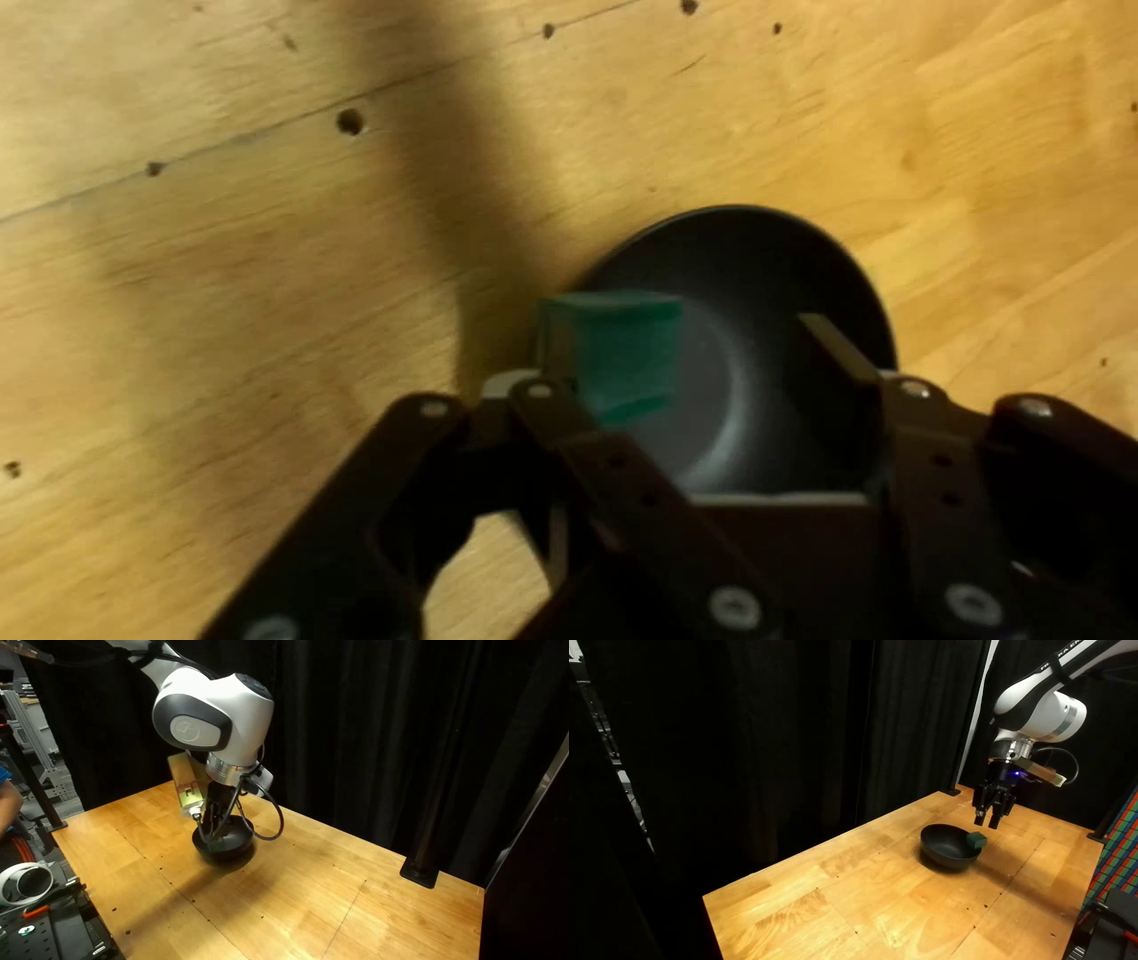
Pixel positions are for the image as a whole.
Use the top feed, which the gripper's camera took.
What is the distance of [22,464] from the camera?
259mm

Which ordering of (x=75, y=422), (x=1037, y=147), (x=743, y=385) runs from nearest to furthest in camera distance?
(x=75, y=422)
(x=743, y=385)
(x=1037, y=147)

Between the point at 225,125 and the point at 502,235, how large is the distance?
124 mm

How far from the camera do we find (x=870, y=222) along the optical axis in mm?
386

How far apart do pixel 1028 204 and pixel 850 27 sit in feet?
0.58

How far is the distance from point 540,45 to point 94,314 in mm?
223

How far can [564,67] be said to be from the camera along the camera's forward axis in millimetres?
314

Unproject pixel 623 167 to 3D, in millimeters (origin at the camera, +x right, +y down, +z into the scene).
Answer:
(26, -79, 331)

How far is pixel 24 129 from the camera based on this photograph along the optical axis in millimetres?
247

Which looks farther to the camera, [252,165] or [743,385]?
[743,385]

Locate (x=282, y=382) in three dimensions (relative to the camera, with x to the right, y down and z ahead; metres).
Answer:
(-0.127, 0.026, 0.287)

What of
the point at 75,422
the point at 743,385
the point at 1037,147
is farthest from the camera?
the point at 1037,147

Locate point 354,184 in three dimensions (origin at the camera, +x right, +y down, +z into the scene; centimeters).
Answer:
(-9.7, -6.2, 28.9)

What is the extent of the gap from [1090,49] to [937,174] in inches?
6.22

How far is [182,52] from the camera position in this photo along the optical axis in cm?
26.1

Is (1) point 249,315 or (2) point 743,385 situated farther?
(2) point 743,385

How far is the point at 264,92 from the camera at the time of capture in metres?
0.27

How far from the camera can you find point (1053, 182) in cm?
43.3

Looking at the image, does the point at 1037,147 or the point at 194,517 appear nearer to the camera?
the point at 194,517

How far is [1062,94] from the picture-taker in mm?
431

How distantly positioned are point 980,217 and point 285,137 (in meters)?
0.41

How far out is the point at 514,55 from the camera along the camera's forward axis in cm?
30.6

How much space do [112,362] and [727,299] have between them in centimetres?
27.3
